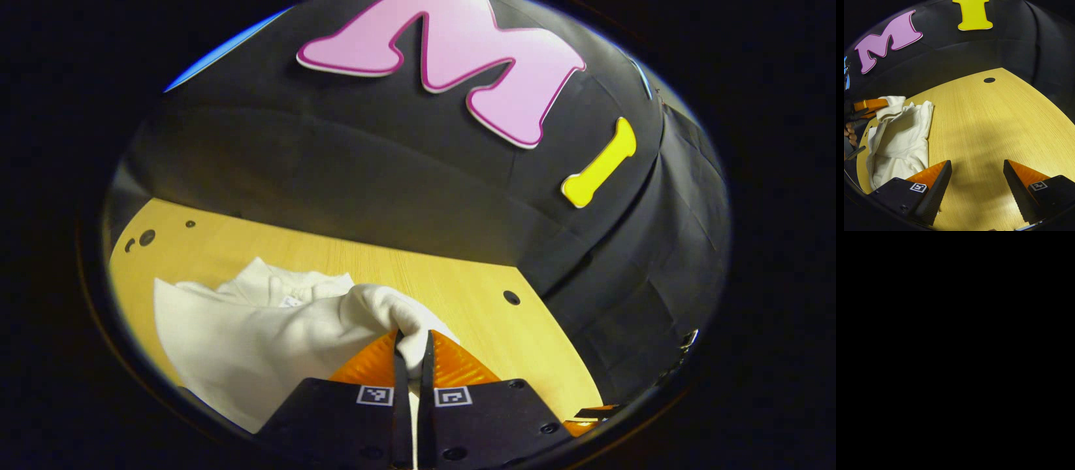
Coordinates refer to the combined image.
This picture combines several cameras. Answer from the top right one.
the wooden table at [999, 122] camera depth (inches): 10.3
the point at [1039, 98] z-depth (inches): 10.4
farther from camera (the point at [946, 56] vs the point at [1007, 100]): point at [946, 56]
the white garment at [903, 134] distance from lens (inches): 13.5
true distance the wooden table at [999, 122] to the point at [1062, 127] (inches): 7.5
nearer item, the point at [1062, 127] vs the point at [937, 66]: point at [1062, 127]
true distance the white garment at [903, 134] to the point at [937, 66] (inches): 15.3
point-to-point distance the point at [1007, 100]–the point at [899, 170] (inches): 17.4
